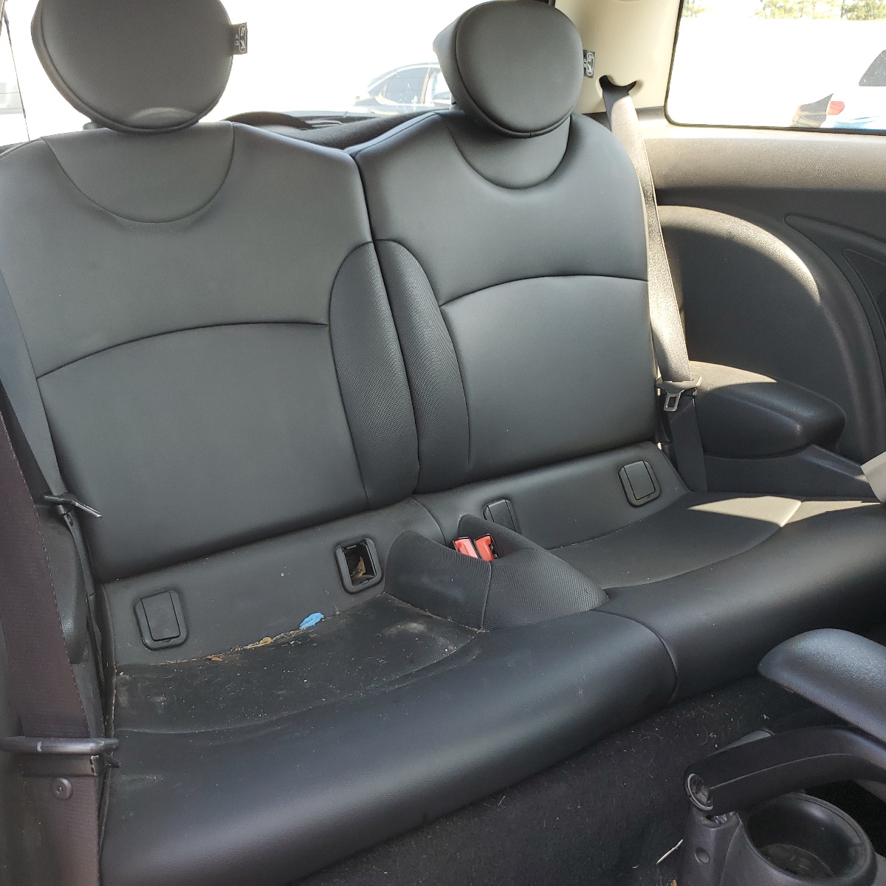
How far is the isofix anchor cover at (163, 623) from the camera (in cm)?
111.7
